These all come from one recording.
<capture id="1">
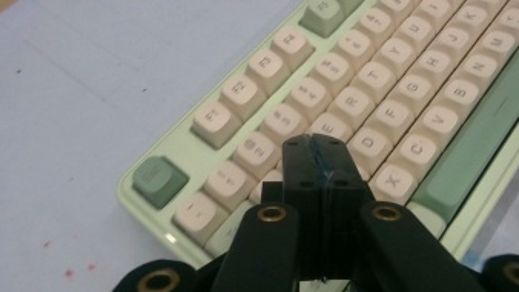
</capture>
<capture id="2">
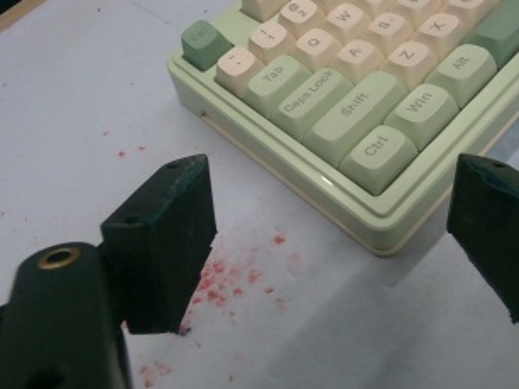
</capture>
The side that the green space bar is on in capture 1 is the right.
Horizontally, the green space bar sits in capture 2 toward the right.
